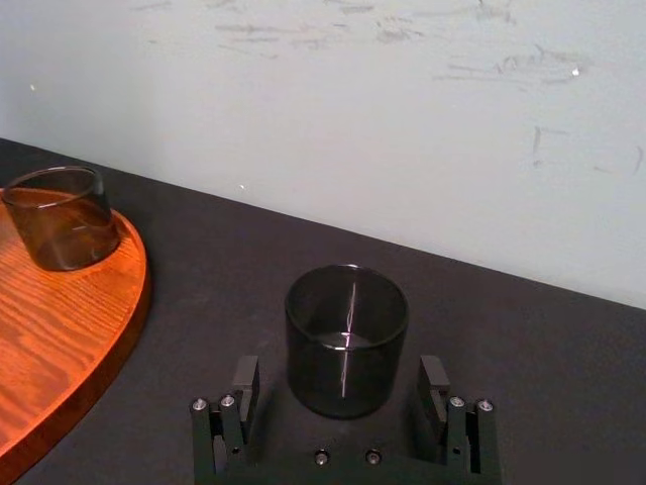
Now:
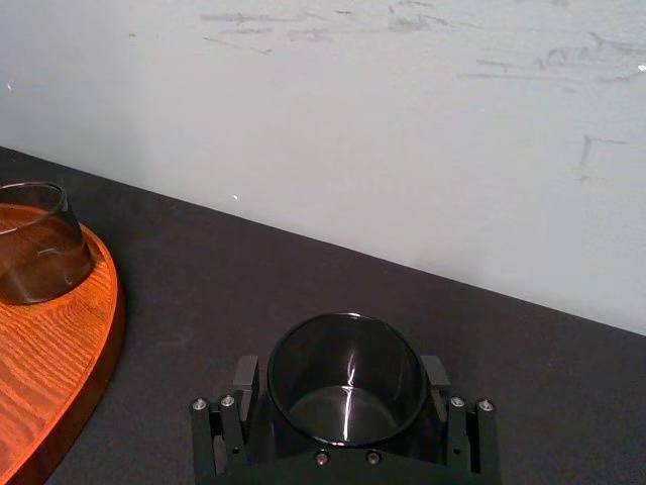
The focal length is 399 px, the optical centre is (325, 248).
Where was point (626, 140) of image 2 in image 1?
[567, 130]
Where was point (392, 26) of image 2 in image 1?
[379, 37]
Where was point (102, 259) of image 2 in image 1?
[128, 235]
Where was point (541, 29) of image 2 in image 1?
[497, 41]
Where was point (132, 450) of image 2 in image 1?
[168, 377]
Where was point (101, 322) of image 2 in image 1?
[133, 284]
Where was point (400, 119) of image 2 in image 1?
[386, 114]
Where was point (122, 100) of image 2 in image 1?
[141, 99]
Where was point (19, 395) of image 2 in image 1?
[70, 338]
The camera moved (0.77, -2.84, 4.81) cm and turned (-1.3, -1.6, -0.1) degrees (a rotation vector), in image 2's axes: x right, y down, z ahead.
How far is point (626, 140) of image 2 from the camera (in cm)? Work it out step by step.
In image 1: (567, 130)
Lens distortion: small
Corrected for the turn = (567, 130) rotated by (1.3, 1.6, 0.1) degrees = (585, 118)
Shift in x = 585 - 626 = -41 px
Pixels from centre = 585 - 325 = 260 px
Depth = (focal length * move right - pixels from centre * move ahead) / shift = (399 * 0.77 - 260 * 4.81) / (-41) = (307.23 - 1250.6) / (-41) = -943.37 / (-41) = 23.0 cm
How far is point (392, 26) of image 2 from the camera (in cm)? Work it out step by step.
In image 1: (379, 37)
Lens distortion: small
Corrected for the turn = (379, 37) rotated by (1.3, 1.6, 0.1) degrees = (392, 24)
Shift in y = 24 - 26 = -2 px, too small to triangulate
Depth by eye: about 24.3 cm
